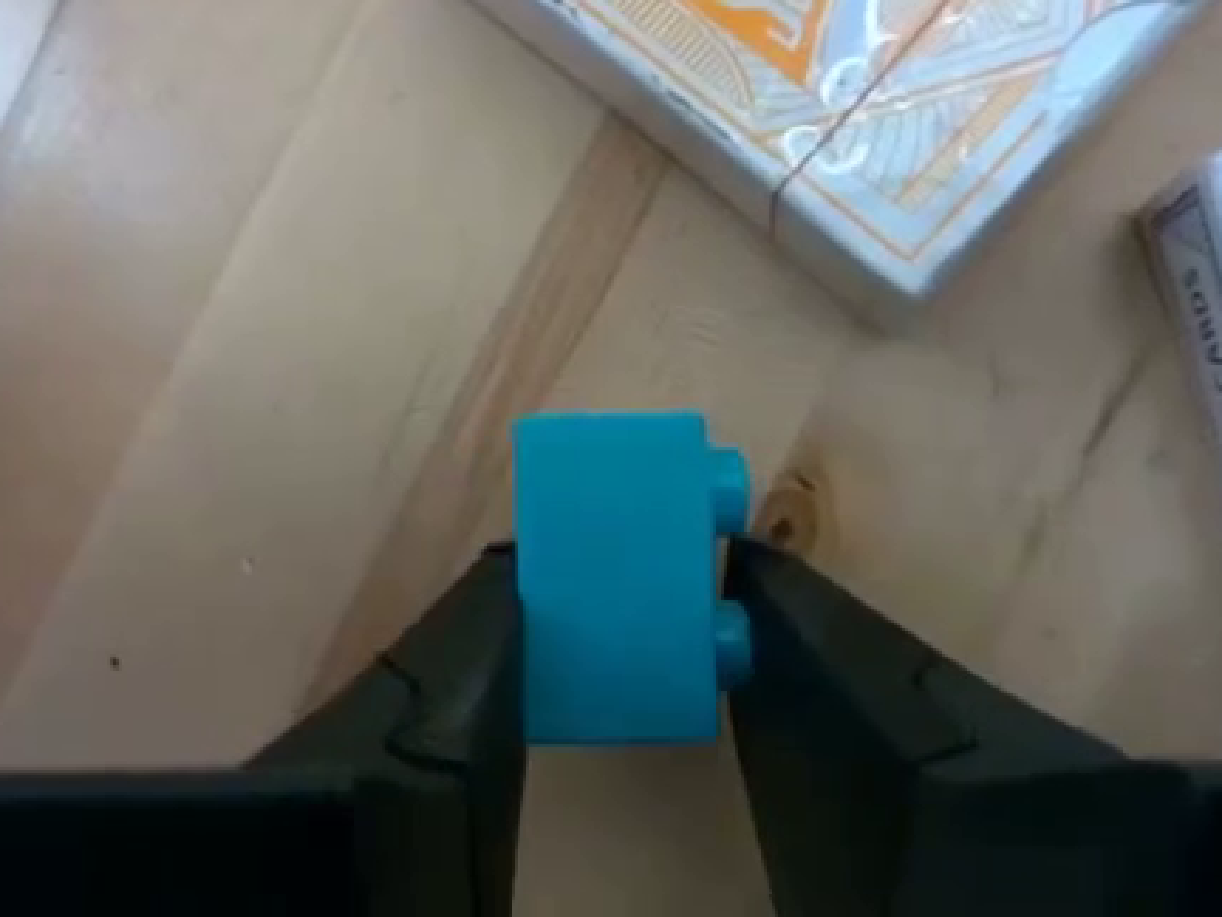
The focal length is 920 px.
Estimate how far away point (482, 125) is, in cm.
13.3
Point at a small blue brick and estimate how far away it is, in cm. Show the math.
Position in the image: (618, 573)
Endpoints: (629, 414), (634, 743)
Size in pixels = √((634 − 629)² + (743 − 414)²) = 329 px
Actual size ≈ 3.1 cm
Depth = focal length × actual size ÷ size in pixels = 920 × 3.1 ÷ 329 = 8.7 cm
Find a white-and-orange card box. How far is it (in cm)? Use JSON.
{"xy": [847, 41], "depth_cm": 10.3}
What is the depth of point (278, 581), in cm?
13.1
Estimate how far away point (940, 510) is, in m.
0.112
